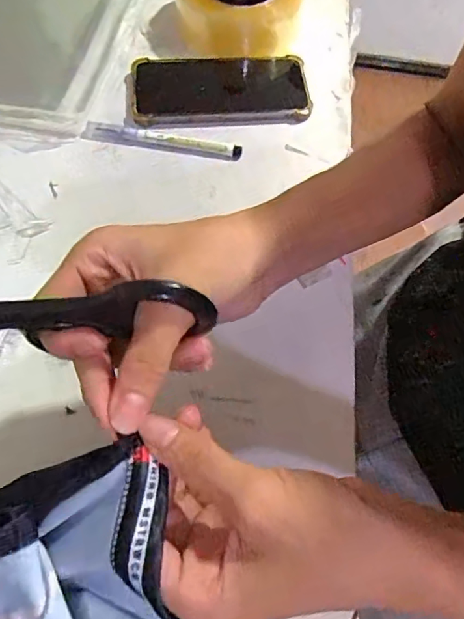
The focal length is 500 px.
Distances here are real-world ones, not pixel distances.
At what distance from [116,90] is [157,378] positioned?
0.360 m

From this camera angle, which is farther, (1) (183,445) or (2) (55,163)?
(2) (55,163)

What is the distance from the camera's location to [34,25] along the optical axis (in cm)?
58.1

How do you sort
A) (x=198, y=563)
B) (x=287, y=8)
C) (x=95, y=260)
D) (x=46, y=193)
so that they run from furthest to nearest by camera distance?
(x=287, y=8)
(x=46, y=193)
(x=95, y=260)
(x=198, y=563)

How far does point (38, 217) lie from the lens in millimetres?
415

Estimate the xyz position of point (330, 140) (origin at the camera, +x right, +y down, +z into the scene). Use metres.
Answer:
(0.093, -0.160, 0.456)

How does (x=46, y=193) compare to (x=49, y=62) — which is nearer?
(x=46, y=193)

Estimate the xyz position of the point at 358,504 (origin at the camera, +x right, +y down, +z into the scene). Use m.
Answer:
(0.050, 0.075, 0.201)

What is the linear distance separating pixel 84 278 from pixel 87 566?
4.94 inches

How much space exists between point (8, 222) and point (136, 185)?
0.107 m

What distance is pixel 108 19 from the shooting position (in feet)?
1.670

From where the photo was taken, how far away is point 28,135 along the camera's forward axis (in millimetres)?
449

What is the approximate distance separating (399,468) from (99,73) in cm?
43.9

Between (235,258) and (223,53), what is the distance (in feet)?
1.096

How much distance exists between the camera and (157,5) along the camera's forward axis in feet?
1.750

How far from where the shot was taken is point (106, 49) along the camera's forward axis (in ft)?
1.606

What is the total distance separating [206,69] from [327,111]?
12.5 centimetres

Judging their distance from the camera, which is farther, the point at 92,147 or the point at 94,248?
the point at 92,147

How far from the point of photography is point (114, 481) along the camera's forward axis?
219mm

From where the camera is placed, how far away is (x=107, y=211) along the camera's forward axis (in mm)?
426

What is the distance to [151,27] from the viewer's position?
20.48 inches

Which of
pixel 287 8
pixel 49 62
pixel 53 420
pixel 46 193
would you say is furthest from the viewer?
pixel 49 62

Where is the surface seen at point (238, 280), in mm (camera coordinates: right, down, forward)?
(3, -15, 240)
